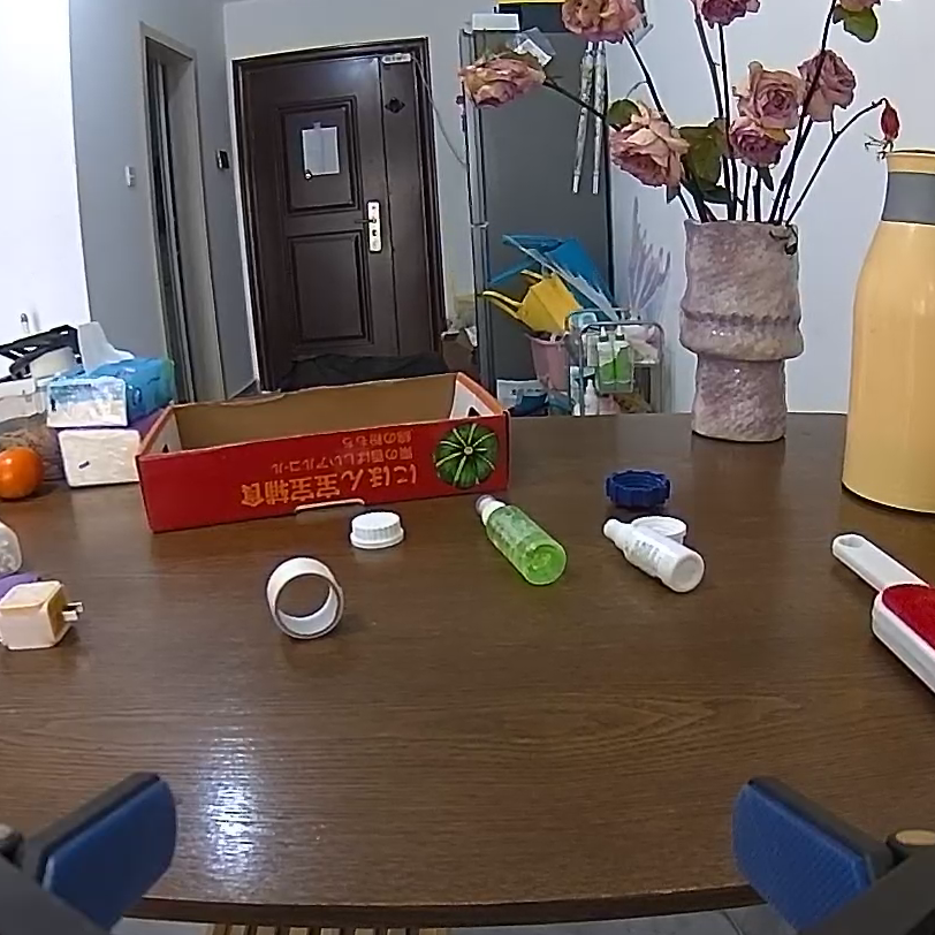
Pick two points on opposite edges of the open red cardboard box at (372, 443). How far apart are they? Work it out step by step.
Real size ≈ 32.7 cm
Edges: (138, 471), (509, 427)
Size in pixels = √((509 - 138)² + (471 - 427)²) = 374 px
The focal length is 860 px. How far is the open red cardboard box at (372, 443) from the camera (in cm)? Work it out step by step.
Depth = focal length × real size / size in pixels = 860 × 32.7 / 374 = 75.2 cm
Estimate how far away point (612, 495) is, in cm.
71.4
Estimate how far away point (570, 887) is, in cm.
32.2
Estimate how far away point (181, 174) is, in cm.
396.1
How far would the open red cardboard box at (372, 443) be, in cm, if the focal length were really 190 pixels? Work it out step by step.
Depth = focal length × real size / size in pixels = 190 × 32.7 / 374 = 16.6 cm
